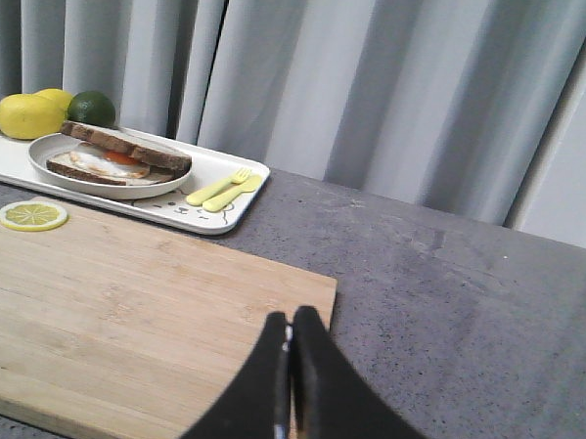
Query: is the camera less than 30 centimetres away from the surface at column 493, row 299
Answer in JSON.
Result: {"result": false}
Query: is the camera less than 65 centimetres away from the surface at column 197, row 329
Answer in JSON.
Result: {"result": true}
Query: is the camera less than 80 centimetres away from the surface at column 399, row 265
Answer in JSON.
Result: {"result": true}
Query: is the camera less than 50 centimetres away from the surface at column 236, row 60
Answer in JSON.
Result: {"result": false}
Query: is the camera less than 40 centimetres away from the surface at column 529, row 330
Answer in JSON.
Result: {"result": false}
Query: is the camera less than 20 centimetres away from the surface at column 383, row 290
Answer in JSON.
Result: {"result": false}
